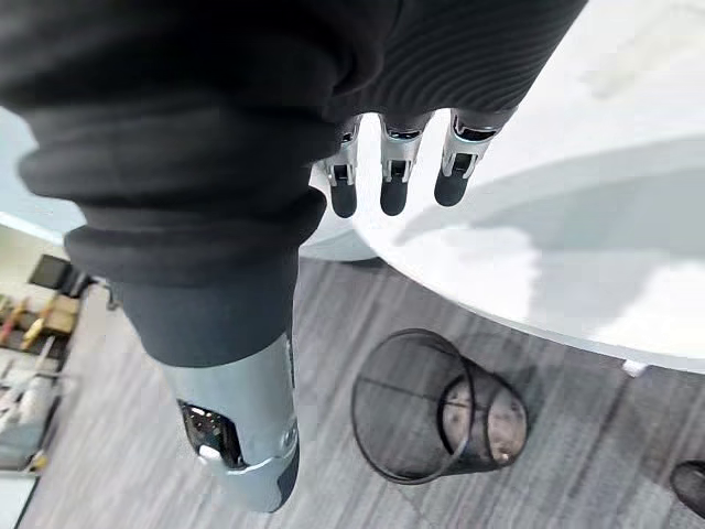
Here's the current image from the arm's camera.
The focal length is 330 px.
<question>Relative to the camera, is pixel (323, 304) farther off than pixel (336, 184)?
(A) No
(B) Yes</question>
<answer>B</answer>
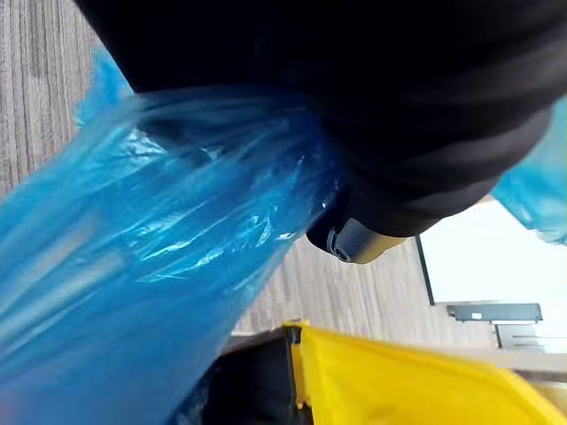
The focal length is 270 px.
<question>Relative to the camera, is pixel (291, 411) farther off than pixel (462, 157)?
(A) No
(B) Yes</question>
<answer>B</answer>
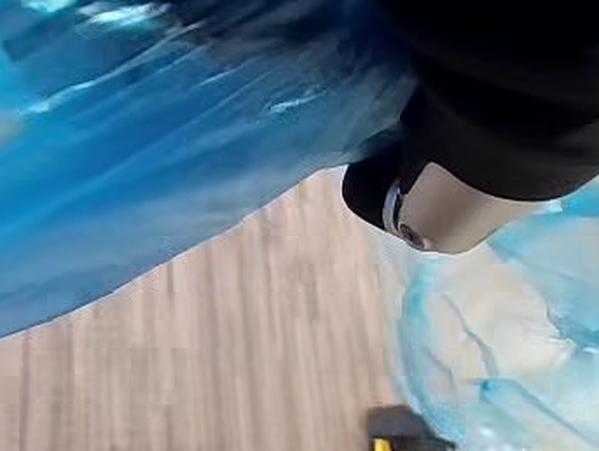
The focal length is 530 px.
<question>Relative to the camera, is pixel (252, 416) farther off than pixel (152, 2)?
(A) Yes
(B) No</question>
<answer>A</answer>
